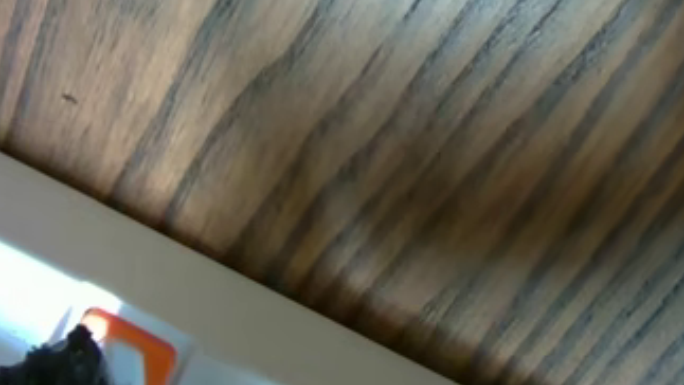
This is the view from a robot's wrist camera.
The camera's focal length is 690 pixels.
> What's the depth of the socket at pixel (280, 379) in this frame?
0.107 metres
> Of pixel (388, 20) and pixel (123, 242), is the latter farther from the camera?
Yes
> distance camera pixel (488, 127)
0.097 metres
> Give the depth of pixel (157, 263) relative to the camera.
0.118 metres
> What's the length of the vector from pixel (333, 151) to the socket at pixel (280, 379)?
0.034 metres
> Pixel (136, 147) is how far from the camera?
0.120 metres
